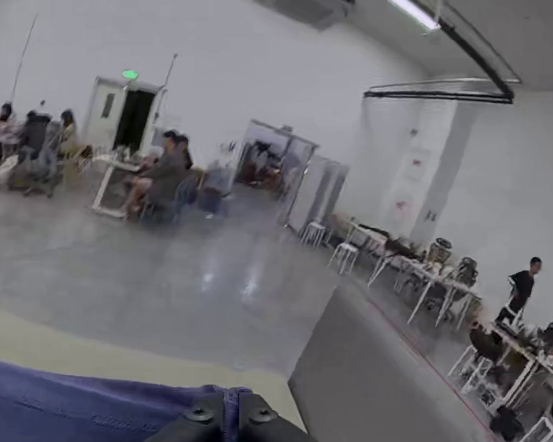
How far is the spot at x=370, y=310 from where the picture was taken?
98.1 centimeters
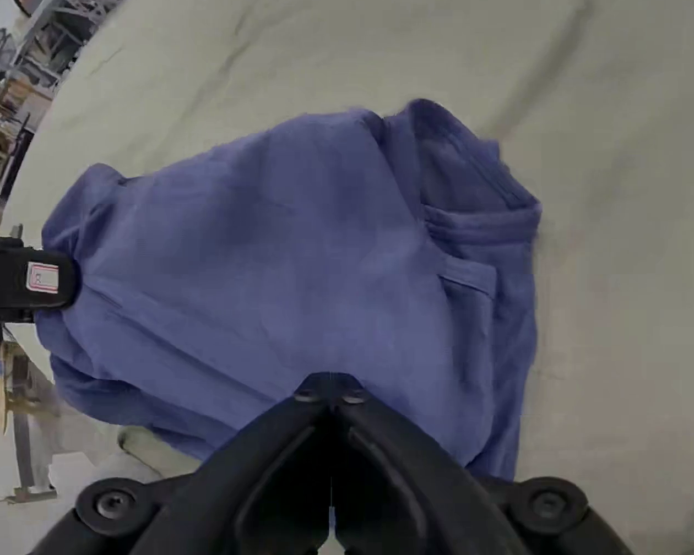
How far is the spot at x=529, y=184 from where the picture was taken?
13.7 centimeters
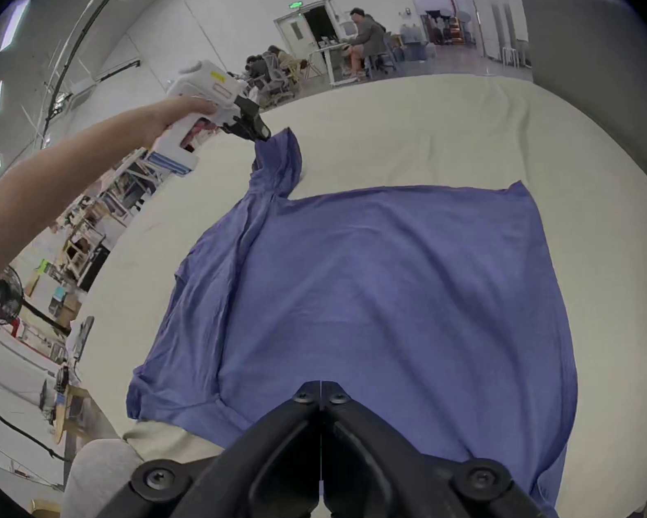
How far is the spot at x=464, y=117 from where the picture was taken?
43.6 centimeters
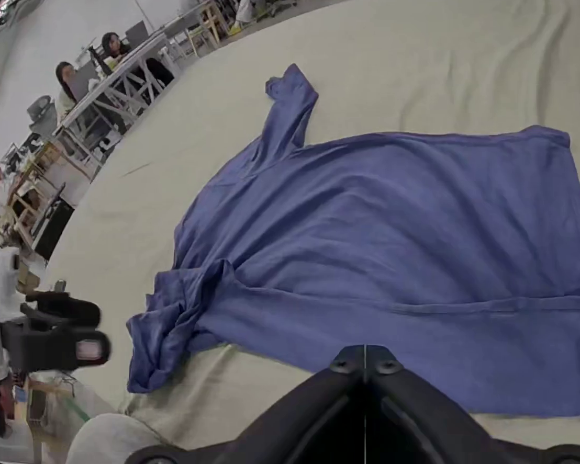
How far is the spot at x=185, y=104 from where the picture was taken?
95.2 centimeters
